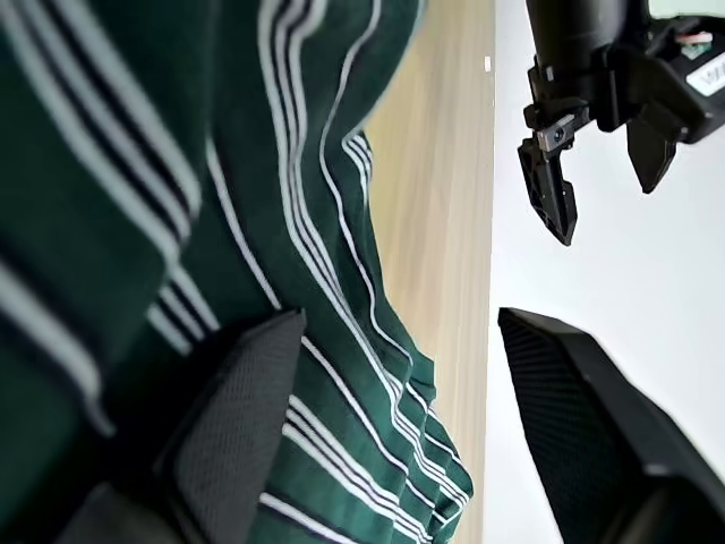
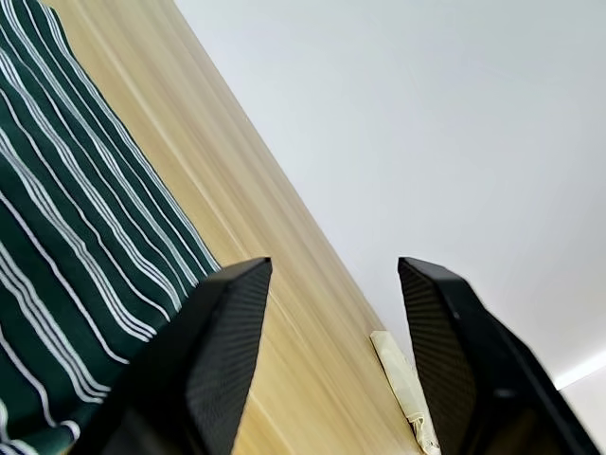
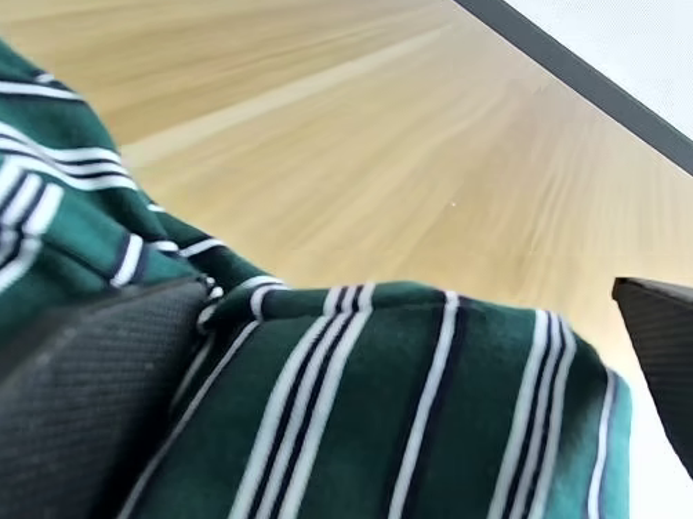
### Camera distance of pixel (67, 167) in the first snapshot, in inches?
I'd say 2.3 inches.

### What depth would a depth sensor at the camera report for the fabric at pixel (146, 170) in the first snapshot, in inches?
2.7 inches, roughly.

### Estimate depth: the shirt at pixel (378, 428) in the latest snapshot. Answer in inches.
Estimated at 2.8 inches.

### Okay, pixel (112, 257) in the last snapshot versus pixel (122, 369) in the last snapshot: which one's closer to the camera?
pixel (122, 369) in the last snapshot

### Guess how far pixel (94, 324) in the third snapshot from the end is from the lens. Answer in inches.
Around 2.5 inches.

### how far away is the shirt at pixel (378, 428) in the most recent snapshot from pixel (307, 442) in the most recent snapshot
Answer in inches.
It comes to 0.5 inches.

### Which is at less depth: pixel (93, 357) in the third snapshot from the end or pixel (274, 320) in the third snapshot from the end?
Pixel (93, 357) in the third snapshot from the end, I think.

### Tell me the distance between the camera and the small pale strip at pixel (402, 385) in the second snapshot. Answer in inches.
About 19.4 inches from the camera.

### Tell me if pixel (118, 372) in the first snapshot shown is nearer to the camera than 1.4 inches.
no

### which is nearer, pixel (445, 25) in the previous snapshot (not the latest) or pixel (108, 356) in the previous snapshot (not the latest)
Pixel (108, 356) in the previous snapshot (not the latest) is in front.

